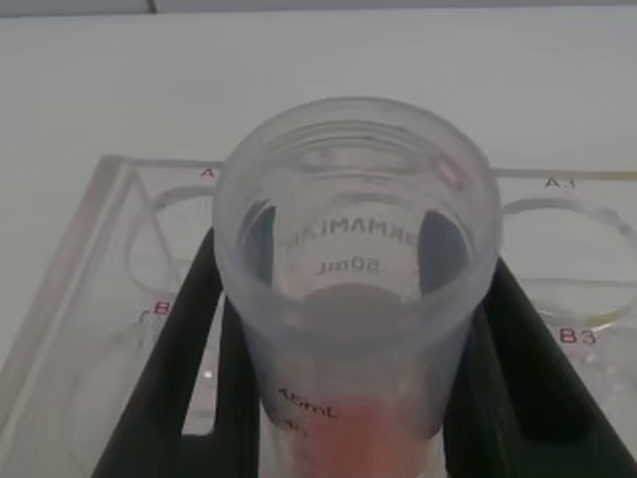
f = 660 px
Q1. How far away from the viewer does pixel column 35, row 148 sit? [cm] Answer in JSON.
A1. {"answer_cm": 27.8}

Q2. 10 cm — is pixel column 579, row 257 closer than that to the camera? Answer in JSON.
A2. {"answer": false}

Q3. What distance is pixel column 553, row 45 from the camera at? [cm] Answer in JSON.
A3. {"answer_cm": 28.3}

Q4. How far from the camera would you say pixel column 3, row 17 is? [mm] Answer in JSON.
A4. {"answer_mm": 330}

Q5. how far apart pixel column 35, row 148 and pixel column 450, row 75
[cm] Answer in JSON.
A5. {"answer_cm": 17.9}

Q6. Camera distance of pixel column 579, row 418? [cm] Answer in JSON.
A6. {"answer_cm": 8.1}

